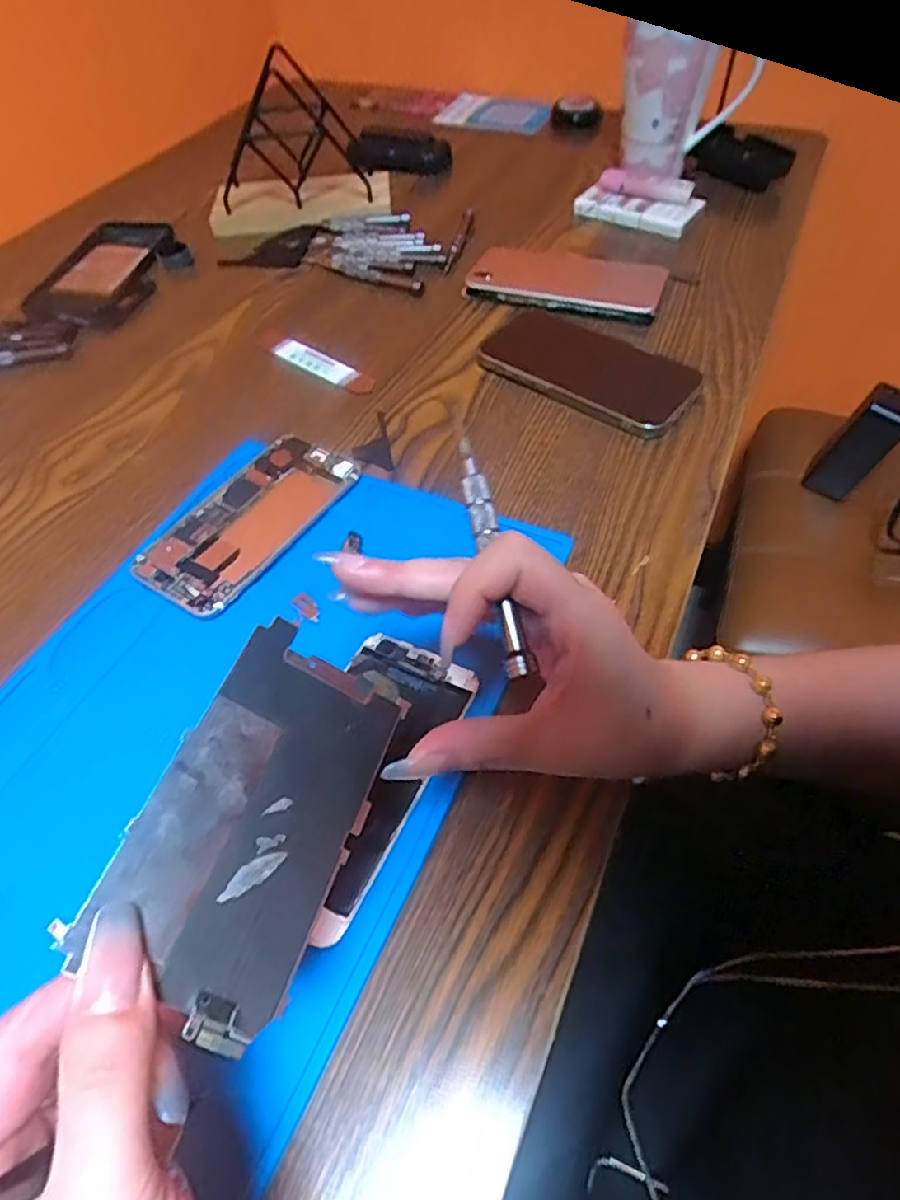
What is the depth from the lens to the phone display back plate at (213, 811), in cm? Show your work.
Edges: (395, 700), (185, 1041)
Physical span across the line of sight ≈ 11.9 cm
Span in pixels = sqrt((395 - 185)^2 + (1041 - 700)^2) = 400 px
Focal length ≈ 660 px
Depth = focal length * physical span / span in pixels = 660 * 11.9 / 400 = 19.6 cm
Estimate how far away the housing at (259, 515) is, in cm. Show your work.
Edges: (166, 598), (320, 447)
Physical span across the line of sight ≈ 12.8 cm
Span in pixels = sqrt((320 - 166)^2 + (598 - 447)^2) = 216 px
Depth = focal length * physical span / span in pixels = 660 * 12.8 / 216 = 39.1 cm
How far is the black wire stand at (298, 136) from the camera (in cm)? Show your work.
Edges: (272, 43), (370, 203)
Physical span across the line of sight ≈ 17.3 cm
Span in pixels = sqrt((370 - 272)^2 + (203 - 43)^2) = 188 px
Depth = focal length * physical span / span in pixels = 660 * 17.3 / 188 = 60.7 cm
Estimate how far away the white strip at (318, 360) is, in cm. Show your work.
Edges: (262, 339), (372, 391)
Physical span across the line of sight ≈ 9.0 cm
Span in pixels = sqrt((372 - 262)^2 + (391 - 339)^2) = 122 px
Depth = focal length * physical span / span in pixels = 660 * 9.0 / 122 = 48.7 cm
